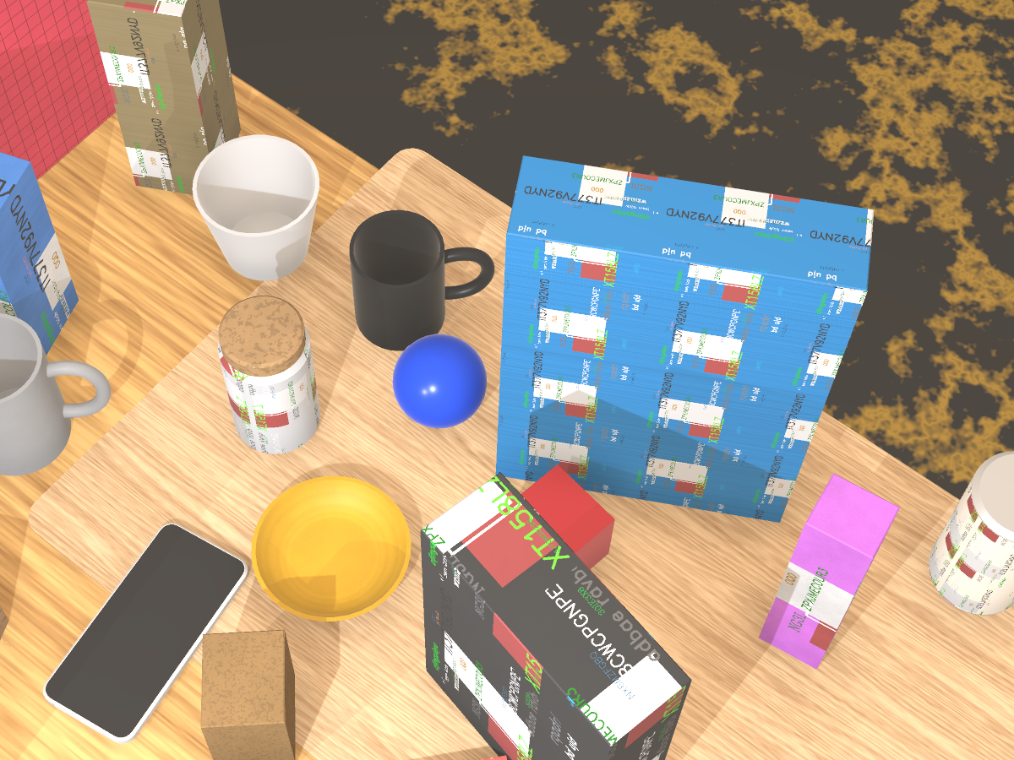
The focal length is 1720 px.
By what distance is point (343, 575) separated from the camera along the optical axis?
117.0 cm

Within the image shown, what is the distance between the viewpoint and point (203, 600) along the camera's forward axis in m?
1.15

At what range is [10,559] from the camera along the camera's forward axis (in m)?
1.18

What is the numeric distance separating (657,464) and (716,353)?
5.99 inches

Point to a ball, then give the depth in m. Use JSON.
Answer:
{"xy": [439, 381], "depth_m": 1.181}

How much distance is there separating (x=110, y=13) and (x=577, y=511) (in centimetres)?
46.1

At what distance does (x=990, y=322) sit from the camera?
6.678ft

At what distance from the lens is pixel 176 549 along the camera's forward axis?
1172 mm

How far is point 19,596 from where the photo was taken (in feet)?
3.81

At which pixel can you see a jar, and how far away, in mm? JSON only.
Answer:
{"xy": [269, 374], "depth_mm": 1123}

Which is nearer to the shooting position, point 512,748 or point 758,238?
point 758,238

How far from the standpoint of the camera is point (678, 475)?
116.8 centimetres

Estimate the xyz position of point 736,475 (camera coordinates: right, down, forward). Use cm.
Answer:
(15.4, 6.4, 115.4)

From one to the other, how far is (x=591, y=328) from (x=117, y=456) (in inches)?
15.17

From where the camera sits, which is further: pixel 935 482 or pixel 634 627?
pixel 935 482

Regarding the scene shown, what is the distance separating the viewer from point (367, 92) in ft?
7.17

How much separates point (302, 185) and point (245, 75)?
96.4 cm

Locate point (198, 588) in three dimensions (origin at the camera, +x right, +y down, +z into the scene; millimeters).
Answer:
(-207, 140, 1158)
